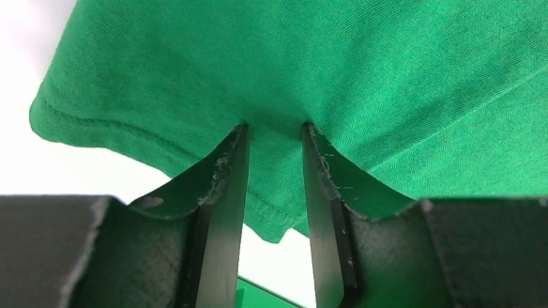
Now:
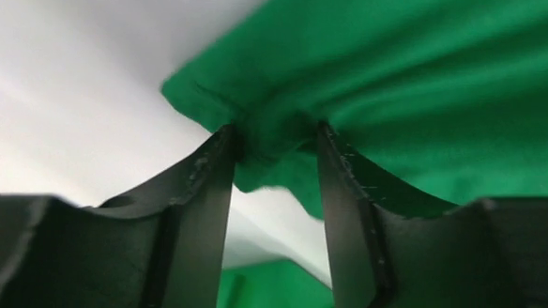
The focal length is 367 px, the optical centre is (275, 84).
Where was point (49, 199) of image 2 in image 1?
on the gripper
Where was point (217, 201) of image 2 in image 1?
on the gripper
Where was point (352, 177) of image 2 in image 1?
on the gripper
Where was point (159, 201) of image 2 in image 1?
on the gripper
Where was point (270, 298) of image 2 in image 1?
hidden
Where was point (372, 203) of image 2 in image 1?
on the gripper
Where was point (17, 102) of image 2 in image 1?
out of view
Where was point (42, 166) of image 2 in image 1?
out of view
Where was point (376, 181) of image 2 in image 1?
on the gripper
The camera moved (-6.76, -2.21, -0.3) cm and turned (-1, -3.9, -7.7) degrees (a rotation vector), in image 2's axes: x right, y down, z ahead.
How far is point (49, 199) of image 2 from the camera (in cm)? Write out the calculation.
In image 1: it moves with the camera, so can't triangulate
Depth ~ 3.5 cm
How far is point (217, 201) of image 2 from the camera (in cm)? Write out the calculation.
In image 1: it moves with the camera, so can't triangulate
Depth ~ 10.1 cm
